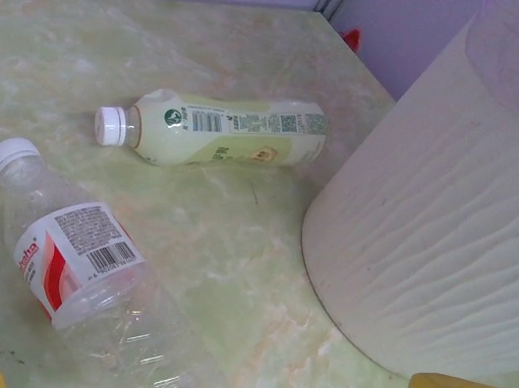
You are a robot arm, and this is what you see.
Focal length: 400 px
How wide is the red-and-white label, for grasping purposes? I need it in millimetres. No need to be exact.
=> about 63 mm
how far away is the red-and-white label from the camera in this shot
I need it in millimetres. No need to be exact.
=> about 220 mm
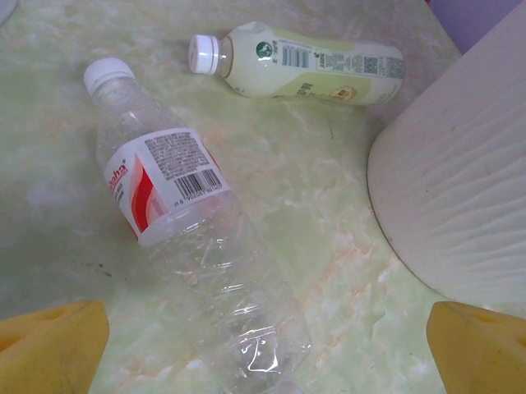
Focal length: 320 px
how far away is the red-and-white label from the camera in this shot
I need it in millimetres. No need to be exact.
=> about 181 mm
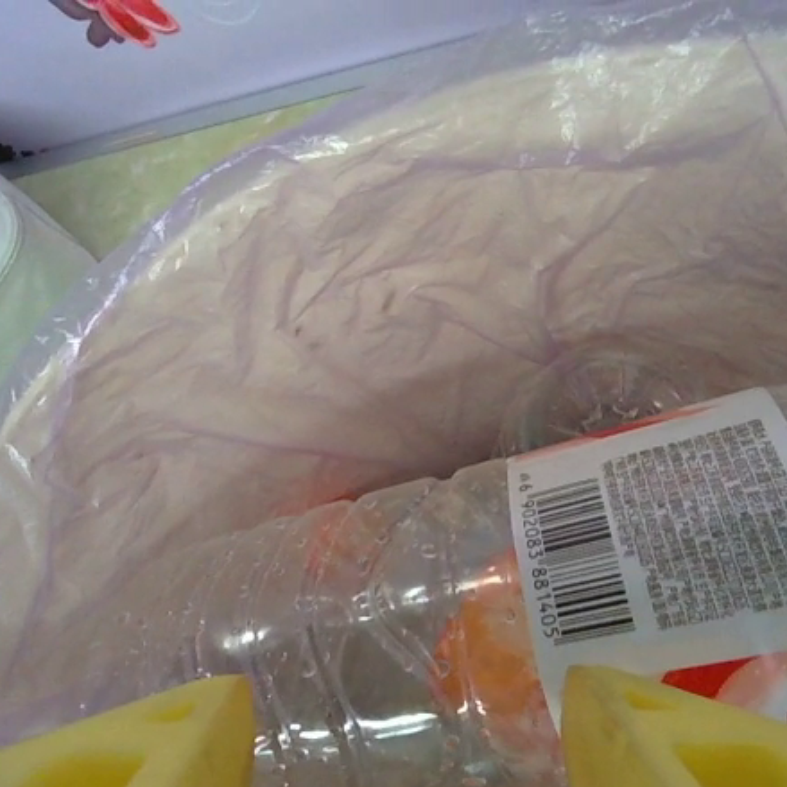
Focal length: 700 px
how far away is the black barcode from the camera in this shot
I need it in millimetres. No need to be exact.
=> about 116 mm
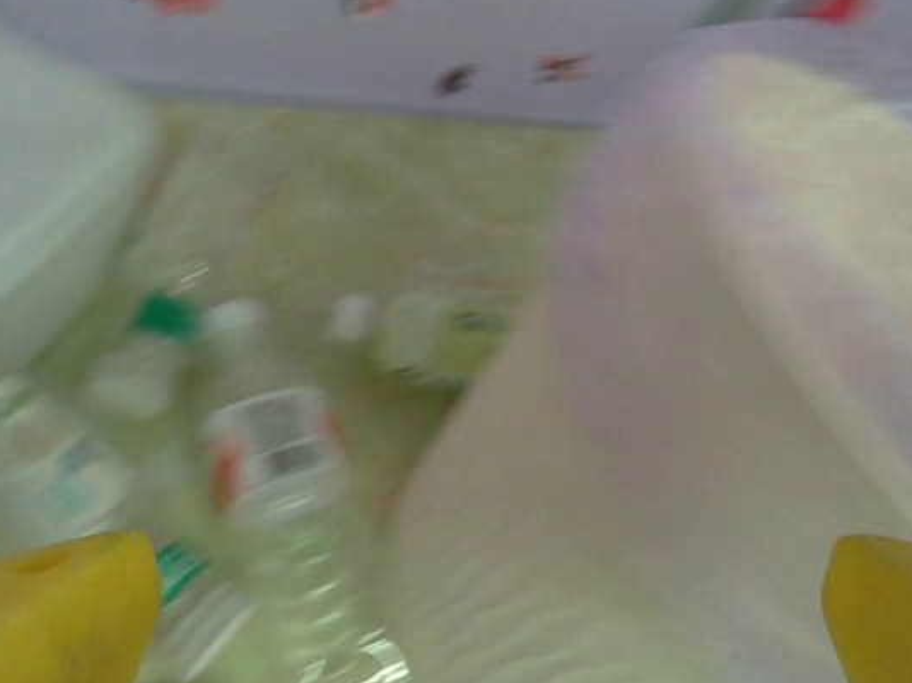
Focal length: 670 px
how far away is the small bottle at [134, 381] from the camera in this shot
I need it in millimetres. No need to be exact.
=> about 339 mm
